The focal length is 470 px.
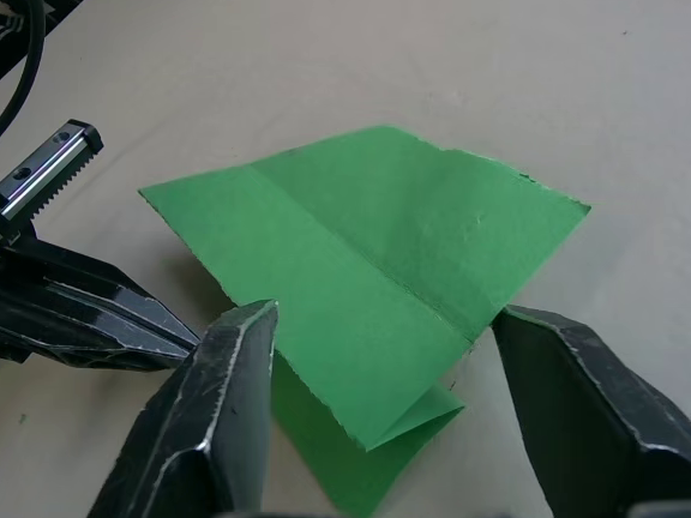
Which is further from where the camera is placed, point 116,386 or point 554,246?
point 116,386

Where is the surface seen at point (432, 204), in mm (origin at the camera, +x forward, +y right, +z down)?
(135, 25, -16)

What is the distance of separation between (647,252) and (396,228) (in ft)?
0.21

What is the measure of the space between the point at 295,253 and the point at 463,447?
0.07 meters

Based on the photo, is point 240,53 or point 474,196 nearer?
point 474,196

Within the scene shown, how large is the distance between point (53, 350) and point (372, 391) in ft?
0.33

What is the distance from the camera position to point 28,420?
0.20 meters

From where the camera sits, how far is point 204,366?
7.1cm

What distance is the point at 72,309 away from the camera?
5.71 inches

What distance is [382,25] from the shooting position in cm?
21.4

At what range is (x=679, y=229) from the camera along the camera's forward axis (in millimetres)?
116

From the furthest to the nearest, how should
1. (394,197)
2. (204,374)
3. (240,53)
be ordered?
(240,53) → (394,197) → (204,374)

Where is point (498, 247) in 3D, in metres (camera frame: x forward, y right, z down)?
(0.119, 0.039, -0.003)

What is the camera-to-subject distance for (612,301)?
11.3cm

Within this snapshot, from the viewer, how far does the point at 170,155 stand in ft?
0.82

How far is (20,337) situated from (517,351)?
0.465 ft

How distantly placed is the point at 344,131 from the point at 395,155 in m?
0.04

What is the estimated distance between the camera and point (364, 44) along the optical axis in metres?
0.21

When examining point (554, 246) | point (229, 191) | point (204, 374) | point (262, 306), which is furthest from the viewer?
point (229, 191)

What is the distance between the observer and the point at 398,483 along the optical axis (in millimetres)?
113

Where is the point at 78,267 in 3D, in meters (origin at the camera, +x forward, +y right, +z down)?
(0.155, -0.088, 0.003)

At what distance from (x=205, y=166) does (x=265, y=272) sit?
0.354ft

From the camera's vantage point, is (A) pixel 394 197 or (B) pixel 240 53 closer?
(A) pixel 394 197
